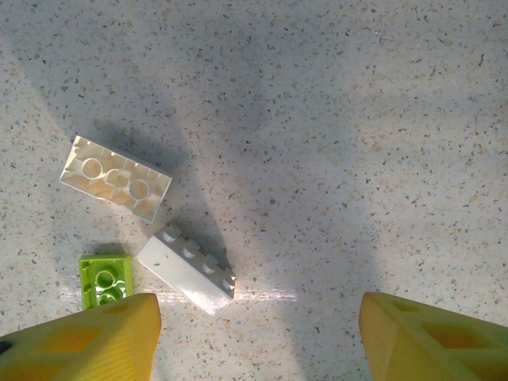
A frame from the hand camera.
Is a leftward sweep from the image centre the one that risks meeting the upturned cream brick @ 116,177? yes
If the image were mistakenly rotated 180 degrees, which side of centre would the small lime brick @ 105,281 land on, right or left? right
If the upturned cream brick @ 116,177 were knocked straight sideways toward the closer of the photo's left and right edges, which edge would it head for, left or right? left
